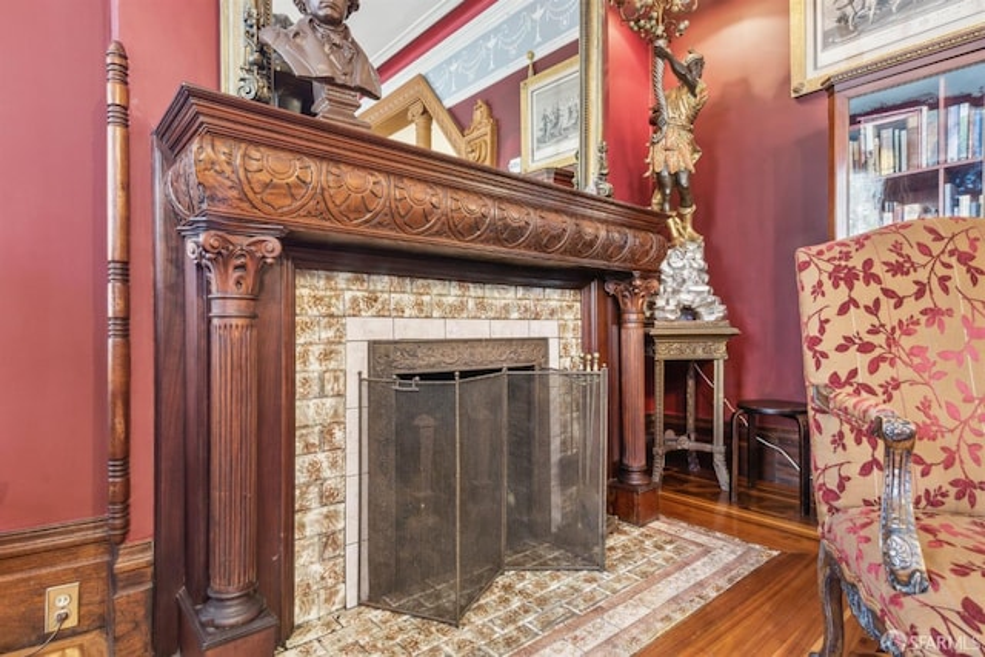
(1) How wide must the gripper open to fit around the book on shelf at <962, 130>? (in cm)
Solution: 3.6 centimetres
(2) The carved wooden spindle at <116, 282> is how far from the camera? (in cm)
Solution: 153.4 centimetres
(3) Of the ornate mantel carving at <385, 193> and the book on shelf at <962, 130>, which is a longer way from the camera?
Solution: The book on shelf
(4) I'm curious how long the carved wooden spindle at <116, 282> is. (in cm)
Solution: 130.1 centimetres
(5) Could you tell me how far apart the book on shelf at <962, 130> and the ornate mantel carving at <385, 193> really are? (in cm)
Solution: 227.8 centimetres
